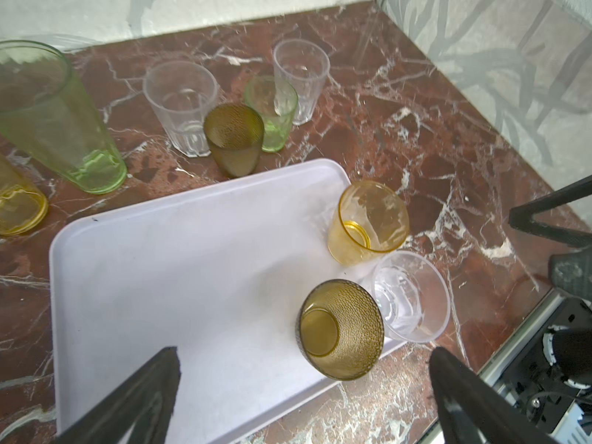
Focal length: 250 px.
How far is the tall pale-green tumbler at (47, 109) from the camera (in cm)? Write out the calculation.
True span ≈ 8.6 cm
Opposite edges: (18, 148), (75, 74)
Span in the image = √((75 − 18)² + (148 − 74)²) = 93 px
Distance = focal length × true span / span in the image = 250 × 8.6 / 93 = 23.1 cm
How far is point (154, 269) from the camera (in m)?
0.30
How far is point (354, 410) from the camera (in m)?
0.28
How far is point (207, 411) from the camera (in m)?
0.26
